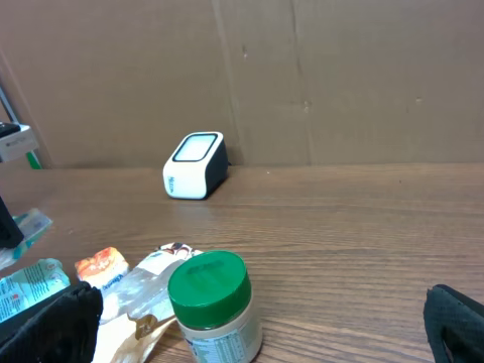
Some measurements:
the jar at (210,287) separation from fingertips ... 17 centimeters.
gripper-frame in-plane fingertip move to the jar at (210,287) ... Left by 5 centimeters; down by 11 centimeters.
